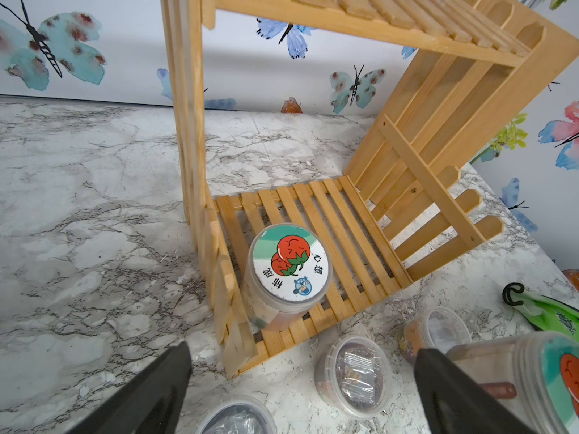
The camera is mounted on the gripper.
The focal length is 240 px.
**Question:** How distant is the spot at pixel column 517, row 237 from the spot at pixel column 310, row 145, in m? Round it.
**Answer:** It comes to 0.52 metres.

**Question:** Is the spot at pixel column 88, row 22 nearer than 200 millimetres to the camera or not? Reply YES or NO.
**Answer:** NO

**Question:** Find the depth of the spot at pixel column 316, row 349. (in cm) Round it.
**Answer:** That's 30 centimetres.

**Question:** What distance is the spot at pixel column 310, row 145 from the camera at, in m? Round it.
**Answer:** I'd say 0.51 metres.

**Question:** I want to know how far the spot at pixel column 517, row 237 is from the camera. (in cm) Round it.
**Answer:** The spot at pixel column 517, row 237 sits about 54 centimetres away.

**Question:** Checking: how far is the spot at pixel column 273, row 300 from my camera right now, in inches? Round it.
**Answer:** 8 inches.

